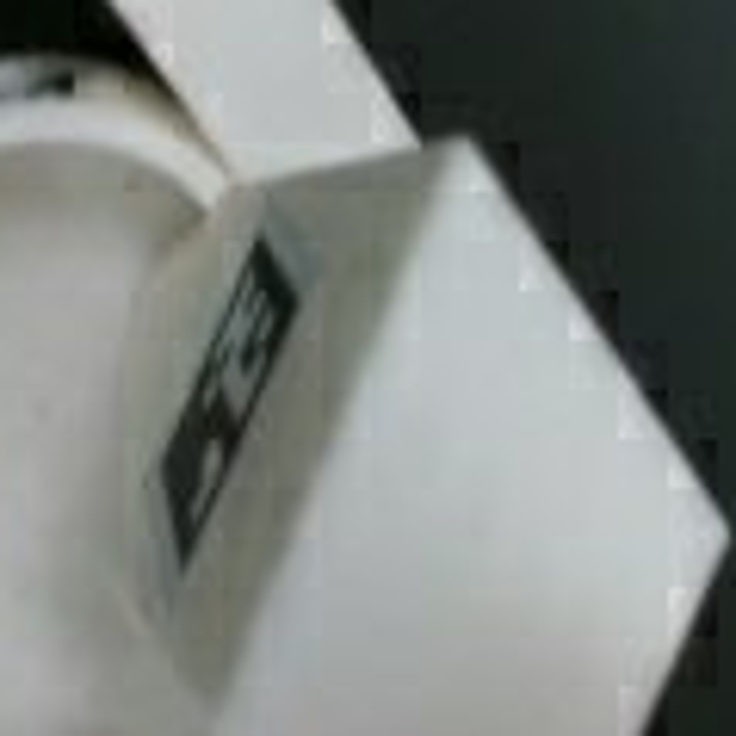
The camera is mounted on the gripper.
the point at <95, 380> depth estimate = 17 cm
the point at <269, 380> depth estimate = 10 cm
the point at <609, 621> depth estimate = 9 cm
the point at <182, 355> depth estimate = 13 cm
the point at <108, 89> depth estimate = 15 cm
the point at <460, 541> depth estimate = 9 cm
